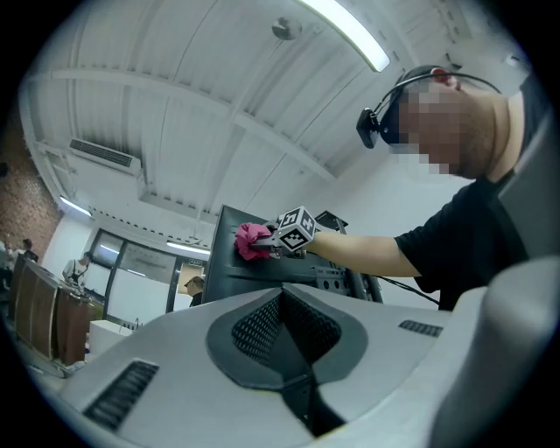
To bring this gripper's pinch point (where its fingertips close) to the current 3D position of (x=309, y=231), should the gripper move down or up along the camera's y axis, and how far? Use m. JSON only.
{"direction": "up", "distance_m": 0.034}

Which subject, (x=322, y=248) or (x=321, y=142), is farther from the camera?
(x=321, y=142)

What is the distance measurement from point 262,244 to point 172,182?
2108 mm

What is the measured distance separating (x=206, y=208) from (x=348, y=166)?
2298mm

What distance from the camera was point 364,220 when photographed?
121.8 cm

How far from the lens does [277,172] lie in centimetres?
172.8

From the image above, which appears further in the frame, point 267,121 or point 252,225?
point 267,121

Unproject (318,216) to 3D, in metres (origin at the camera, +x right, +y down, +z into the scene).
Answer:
(0.223, -0.040, 0.763)

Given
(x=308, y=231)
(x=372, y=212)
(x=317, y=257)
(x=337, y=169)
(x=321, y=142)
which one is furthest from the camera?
(x=337, y=169)

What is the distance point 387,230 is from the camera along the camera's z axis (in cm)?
101.1

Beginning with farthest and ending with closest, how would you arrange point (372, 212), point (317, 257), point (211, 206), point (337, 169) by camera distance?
point (211, 206), point (337, 169), point (372, 212), point (317, 257)

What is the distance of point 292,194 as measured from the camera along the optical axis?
6.832 feet

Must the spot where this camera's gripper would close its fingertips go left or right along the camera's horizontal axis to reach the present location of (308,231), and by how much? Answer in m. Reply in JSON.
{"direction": "right", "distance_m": 0.054}

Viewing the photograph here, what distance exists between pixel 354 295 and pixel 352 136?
1.724 m

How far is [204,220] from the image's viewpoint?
211.8cm

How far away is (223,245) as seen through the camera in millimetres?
376

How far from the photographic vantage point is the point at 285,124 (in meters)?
1.222

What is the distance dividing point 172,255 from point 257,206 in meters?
2.815

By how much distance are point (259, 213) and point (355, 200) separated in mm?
1606

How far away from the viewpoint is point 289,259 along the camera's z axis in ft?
1.588

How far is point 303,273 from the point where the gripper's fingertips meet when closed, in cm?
40.4

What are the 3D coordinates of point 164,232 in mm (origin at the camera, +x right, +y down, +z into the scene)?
(-2671, 208, 2447)

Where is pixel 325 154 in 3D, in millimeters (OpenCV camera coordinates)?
(563, -889, 1541)

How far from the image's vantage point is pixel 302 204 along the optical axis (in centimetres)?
210.5

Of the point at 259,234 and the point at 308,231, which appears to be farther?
the point at 259,234

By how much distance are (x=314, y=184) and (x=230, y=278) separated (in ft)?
6.079

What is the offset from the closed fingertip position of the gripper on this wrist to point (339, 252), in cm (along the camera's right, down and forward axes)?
(13.5, 1.8, 19.3)
